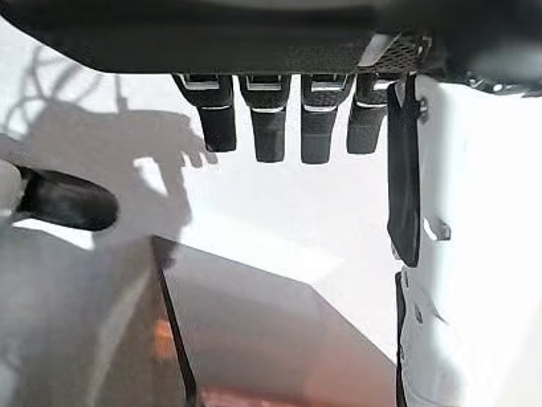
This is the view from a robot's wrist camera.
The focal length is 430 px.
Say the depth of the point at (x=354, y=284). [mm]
About 804 millimetres.
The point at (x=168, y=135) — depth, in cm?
About 65.7 centimetres.
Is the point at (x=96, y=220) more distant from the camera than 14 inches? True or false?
True.
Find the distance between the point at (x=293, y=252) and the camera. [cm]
About 75.0 centimetres.
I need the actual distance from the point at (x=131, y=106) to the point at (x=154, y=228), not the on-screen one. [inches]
About 7.1 inches.
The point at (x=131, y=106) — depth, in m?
About 0.635 metres.
